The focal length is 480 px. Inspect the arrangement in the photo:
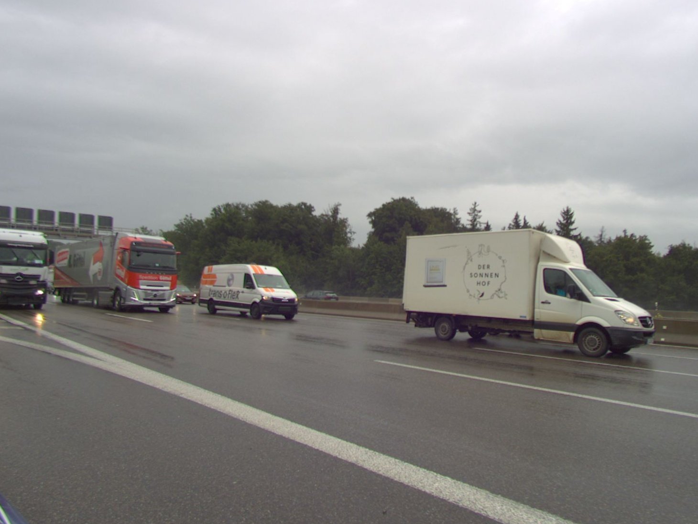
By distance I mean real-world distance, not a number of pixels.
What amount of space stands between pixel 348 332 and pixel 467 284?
4.69 meters

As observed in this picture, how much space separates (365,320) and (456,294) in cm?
1224

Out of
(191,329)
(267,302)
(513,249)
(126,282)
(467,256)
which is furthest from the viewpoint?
(126,282)

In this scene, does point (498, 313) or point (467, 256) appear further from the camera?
point (467, 256)

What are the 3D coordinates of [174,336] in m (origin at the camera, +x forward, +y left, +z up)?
(13.31, 4.74, -1.99)

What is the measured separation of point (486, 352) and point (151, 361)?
17.4 meters

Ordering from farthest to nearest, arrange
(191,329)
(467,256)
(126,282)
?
(126,282)
(191,329)
(467,256)

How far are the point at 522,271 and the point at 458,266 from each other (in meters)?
1.95

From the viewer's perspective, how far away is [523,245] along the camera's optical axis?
483 inches

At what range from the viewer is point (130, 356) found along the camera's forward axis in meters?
23.4

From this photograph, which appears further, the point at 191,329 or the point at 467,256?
the point at 191,329

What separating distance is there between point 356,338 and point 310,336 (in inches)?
56.5

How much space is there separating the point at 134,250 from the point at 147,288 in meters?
1.92

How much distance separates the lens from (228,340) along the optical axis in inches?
498

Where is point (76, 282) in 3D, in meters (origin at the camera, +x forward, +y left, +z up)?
(30.46, 16.77, -1.21)

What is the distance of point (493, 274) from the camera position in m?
12.7

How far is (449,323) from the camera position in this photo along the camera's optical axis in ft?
46.2

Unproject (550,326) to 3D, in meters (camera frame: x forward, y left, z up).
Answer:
(11.56, -5.02, -1.55)

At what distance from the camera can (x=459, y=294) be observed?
1353cm

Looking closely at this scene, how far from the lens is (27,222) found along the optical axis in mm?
51768

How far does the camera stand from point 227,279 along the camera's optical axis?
24.4m

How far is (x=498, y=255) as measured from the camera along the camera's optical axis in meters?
12.7

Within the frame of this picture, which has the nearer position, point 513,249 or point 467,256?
point 513,249
